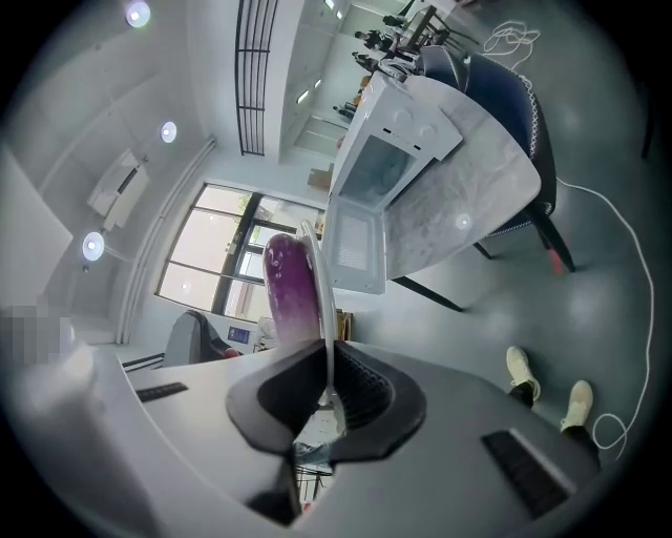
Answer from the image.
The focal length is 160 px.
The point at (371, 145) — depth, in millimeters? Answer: 431
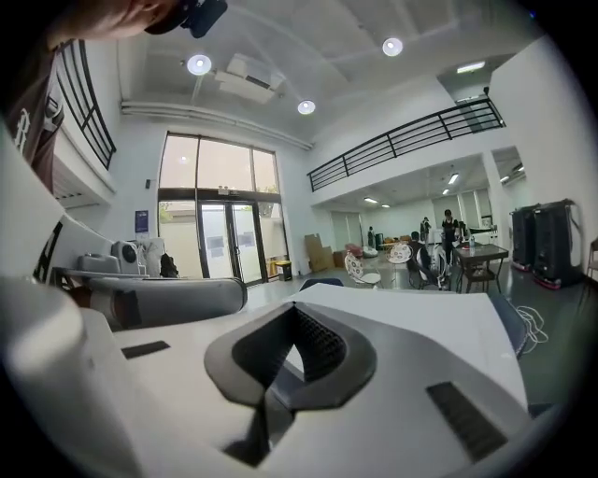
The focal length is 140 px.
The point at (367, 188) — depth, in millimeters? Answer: 3767
